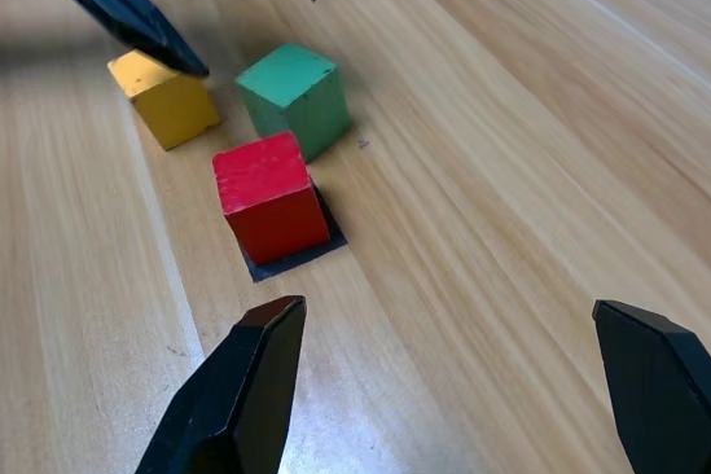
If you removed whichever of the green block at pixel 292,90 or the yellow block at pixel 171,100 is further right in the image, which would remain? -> the yellow block
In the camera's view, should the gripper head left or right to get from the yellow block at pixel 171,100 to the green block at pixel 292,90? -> right
